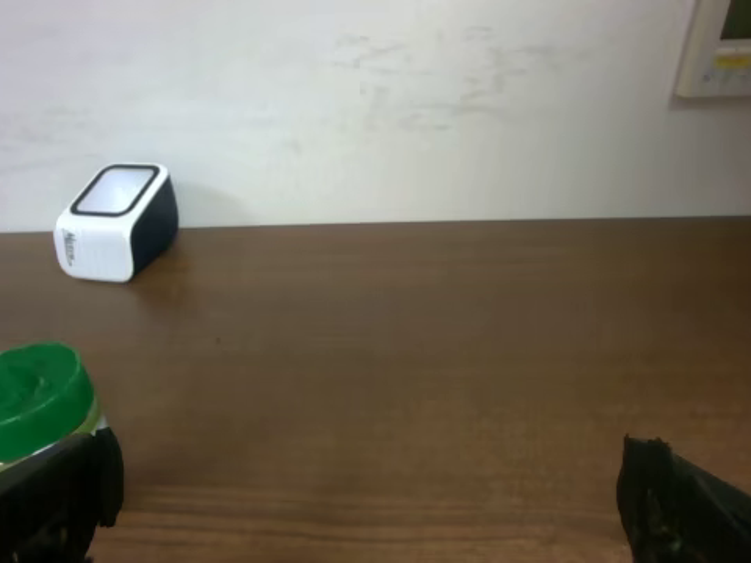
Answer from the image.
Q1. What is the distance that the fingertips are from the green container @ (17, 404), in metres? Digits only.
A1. 0.221

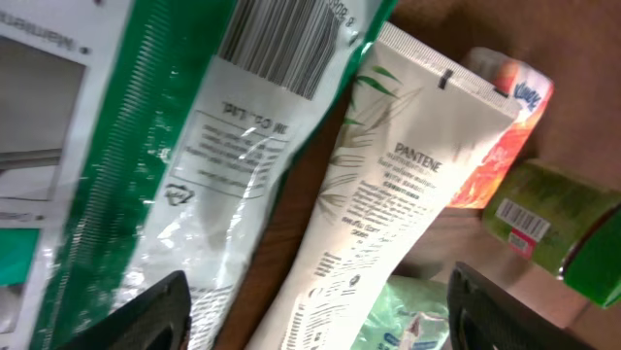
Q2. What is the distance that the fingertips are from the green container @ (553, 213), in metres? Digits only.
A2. 0.189

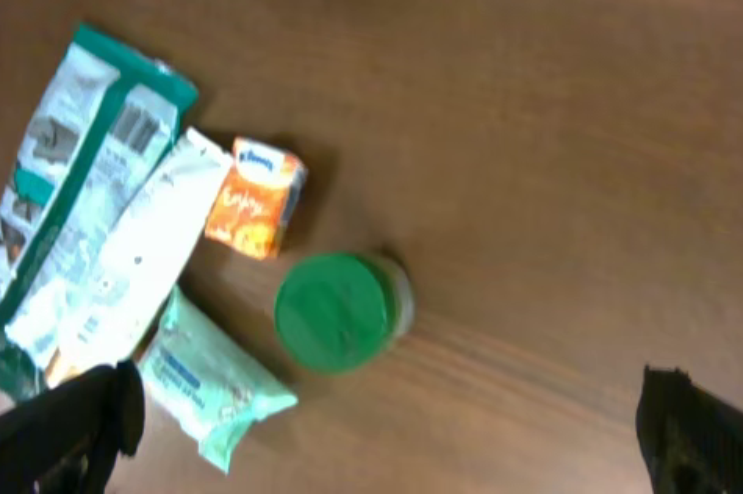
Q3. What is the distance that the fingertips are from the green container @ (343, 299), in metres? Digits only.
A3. 0.182

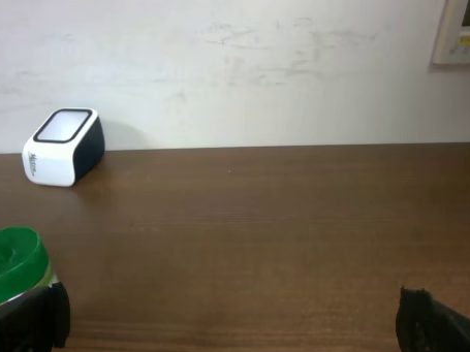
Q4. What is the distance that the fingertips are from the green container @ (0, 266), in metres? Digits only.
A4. 0.220

